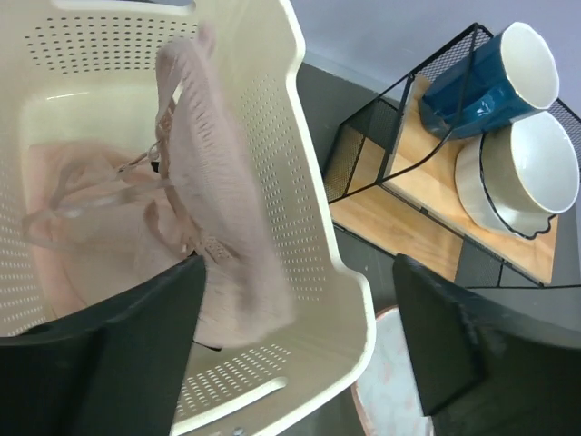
Pixel (275, 71) sits 34.9 centimetres from the camera.
Pixel (113, 40) appears at a camera distance of 34.9 centimetres.
The distance between the lens and pixel (498, 251) is 42.8 centimetres.
The difference in camera distance, pixel (133, 132) minus pixel (448, 122), is 6.6 centimetres.
The camera sees pixel (332, 417) at a depth of 48.2 centimetres.
